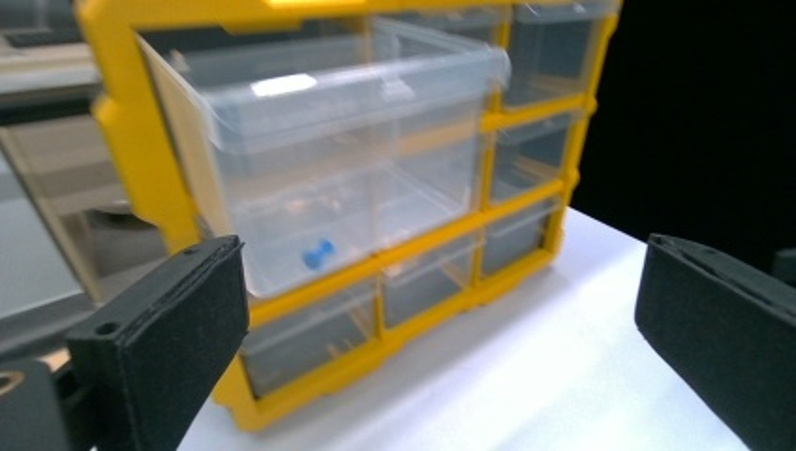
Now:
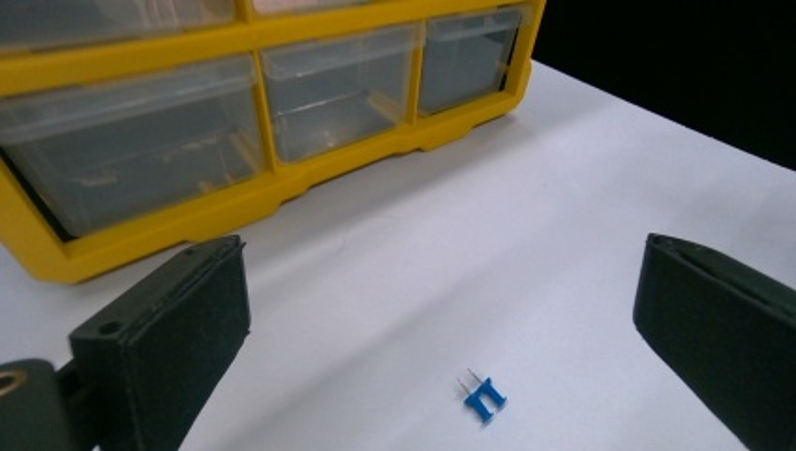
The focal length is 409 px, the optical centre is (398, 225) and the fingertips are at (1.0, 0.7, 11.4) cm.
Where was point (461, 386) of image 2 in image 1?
out of view
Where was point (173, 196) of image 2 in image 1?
[316, 363]
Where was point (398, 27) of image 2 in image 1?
[466, 234]
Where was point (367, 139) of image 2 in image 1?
[443, 303]
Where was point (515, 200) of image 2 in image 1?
[559, 348]
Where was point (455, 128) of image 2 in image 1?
[507, 285]
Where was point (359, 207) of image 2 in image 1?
[441, 360]
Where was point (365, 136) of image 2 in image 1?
[441, 300]
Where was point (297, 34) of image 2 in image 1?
[404, 257]
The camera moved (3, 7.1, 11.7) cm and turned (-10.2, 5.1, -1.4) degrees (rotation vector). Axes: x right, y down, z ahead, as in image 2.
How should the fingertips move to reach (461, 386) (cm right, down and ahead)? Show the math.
In image 1: out of view, so can't triangulate
Depth ~ 20.1 cm
Right of the camera = (x - centre x) * depth / focal length = (461 - 398) * 20.1 / 409 = 3.1 cm
Down from the camera = (y - centre y) * depth / focal length = (386 - 225) * 20.1 / 409 = 7.9 cm
From the fingertips = (right, down, depth) - fingertips = (3.1, 7.9, 20.1) - (1.0, 0.7, 11.4) = (2.1, 7.2, 8.7) cm
Between the fingers? no
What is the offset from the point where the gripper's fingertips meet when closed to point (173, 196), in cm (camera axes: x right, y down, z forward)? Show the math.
In image 1: (316, 363)
Lens distortion: small
Corrected for the turn = (316, 363) rotated by (10.2, -5.1, 1.4) degrees = (279, 285)
Parallax in x = 279 - 173 = 106 px
Pixels from centre = 279 - 398 = -119 px
Depth = (focal length * move right - pixels from centre * move ahead) / parallax = (409 * 3 - (-119) * 11.7) / 106 = (1227 - (-1392.3)) / 106 = 2619.3 / 106 = 24.7 cm
Right of the camera = (x - centre x) * depth / focal length = (173 - 398) * 24.7 / 409 = -13.6 cm
Down from the camera = (y - centre y) * depth / focal length = (196 - 225) * 24.7 / 409 = -1.8 cm
From the fingertips = (right, down, depth) - fingertips = (-13.6, -1.8, 24.7) - (1.0, 0.7, 11.4) = (-14.6, -2.5, 13.3) cm
Between the fingers? no
